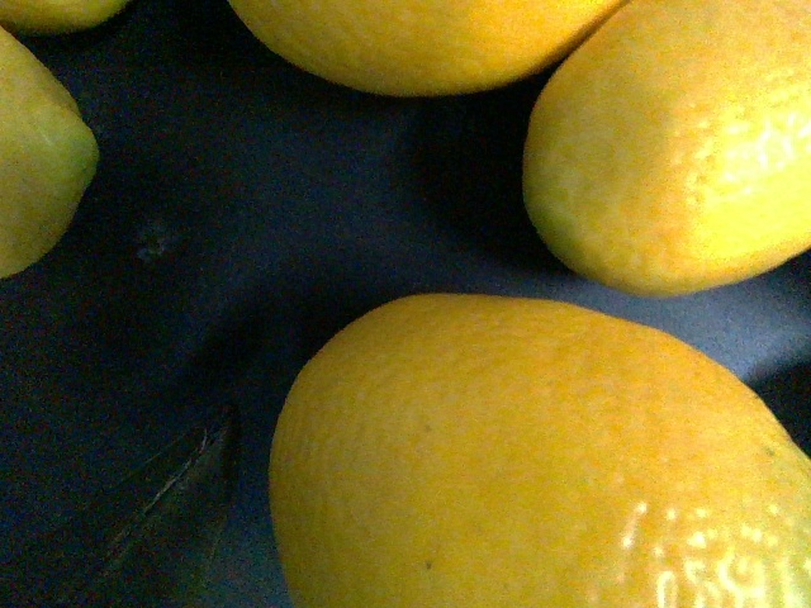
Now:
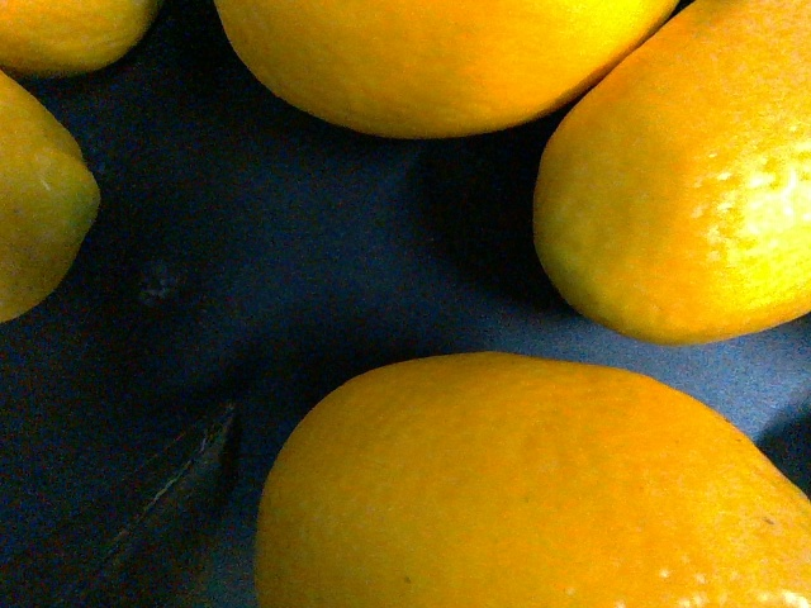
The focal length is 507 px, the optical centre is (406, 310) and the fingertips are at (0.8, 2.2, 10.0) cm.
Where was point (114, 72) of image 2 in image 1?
[110, 30]
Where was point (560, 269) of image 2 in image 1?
[547, 221]
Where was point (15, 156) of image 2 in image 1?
[15, 108]
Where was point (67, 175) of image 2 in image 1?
[66, 129]
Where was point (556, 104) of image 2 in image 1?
[544, 62]
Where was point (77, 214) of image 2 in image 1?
[77, 168]
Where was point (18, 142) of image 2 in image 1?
[16, 94]
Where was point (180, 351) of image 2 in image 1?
[180, 308]
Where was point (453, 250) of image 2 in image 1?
[445, 206]
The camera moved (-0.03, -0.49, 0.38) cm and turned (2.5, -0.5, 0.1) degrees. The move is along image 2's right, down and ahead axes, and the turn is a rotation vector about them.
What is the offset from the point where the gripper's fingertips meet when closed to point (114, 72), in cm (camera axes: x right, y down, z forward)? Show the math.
In image 1: (110, 30)
Lens distortion: small
With the camera's turn undone = (110, 30) rotated by (-2.5, 0.5, -0.1) degrees = (122, 60)
Shift in y = 60 − 72 = -12 px
Pixels from centre = 60 − 310 = -250 px
Depth = (focal length × move down − pixels from centre × move ahead) ÷ shift = (507 × (-0.49) − (-250) × 0.38) ÷ (-12) = (-248.43 − (-95)) ÷ (-12) = -153.43 ÷ (-12) = 12.8 cm
Right of the camera ≈ -7.5 cm
Down from the camera ≈ -6.1 cm
Offset = (right, down, depth) − fingertips = (-7.5, -6.1, 12.8) − (0.8, 2.2, 10.0) = (-8.3, -8.3, 2.8) cm
Is that point where the fingertips would close? no
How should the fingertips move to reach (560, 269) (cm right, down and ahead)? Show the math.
In image 1: (547, 221)
Lens distortion: small
With the camera's turn undone = (547, 221) rotated by (-2.5, 0.5, -0.1) degrees = (551, 243)
Shift in y = 243 − 269 = -26 px
Pixels from centre = 243 − 310 = -67 px
Depth = (focal length × move down − pixels from centre × move ahead) ÷ shift = (507 × (-0.49) − (-67) × 0.38) ÷ (-26) = (-248.43 − (-25.46)) ÷ (-26) = -222.97 ÷ (-26) = 8.6 cm
Right of the camera = (x − centre x) × depth ÷ focal length = (560 − 406) × 8.6 ÷ 507 = 2.6 cm
Down from the camera = (y − centre y) × depth ÷ focal length = (269 − 310) × 8.6 ÷ 507 = -0.7 cm
Offset = (right, down, depth) − fingertips = (2.6, -0.7, 8.6) − (0.8, 2.2, 10.0) = (1.8, -2.9, -1.4) cm
Is that point where the fingertips would close? no
